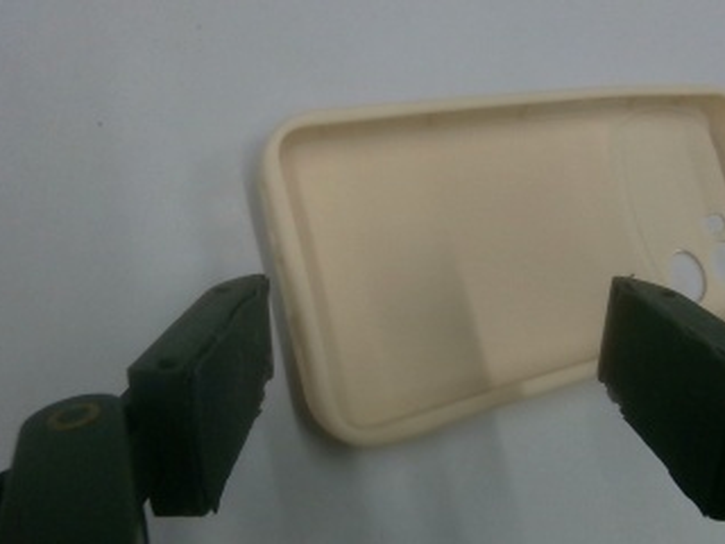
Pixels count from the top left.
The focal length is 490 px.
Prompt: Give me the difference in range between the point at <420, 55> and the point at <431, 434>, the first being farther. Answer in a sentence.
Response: The range offset of the point at <420, 55> beyond the point at <431, 434> is 2 cm.

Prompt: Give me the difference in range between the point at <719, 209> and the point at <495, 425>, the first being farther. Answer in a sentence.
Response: The range offset of the point at <719, 209> beyond the point at <495, 425> is 4 cm.

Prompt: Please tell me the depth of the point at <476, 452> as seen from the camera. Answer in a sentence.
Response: The point at <476, 452> lies at roughly 13 cm from the camera.

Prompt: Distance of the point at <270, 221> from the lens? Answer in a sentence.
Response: Relative to the camera, the point at <270, 221> sits at a depth of 12 cm.

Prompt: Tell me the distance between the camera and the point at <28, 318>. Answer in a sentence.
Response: Measured from the camera, the point at <28, 318> is 11 cm away.

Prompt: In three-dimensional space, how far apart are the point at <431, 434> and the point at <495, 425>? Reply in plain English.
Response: Straight-line distance, the point at <431, 434> to the point at <495, 425>: 2 cm.

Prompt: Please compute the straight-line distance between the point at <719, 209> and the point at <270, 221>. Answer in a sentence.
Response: The straight-line distance between the point at <719, 209> and the point at <270, 221> is 16 cm.

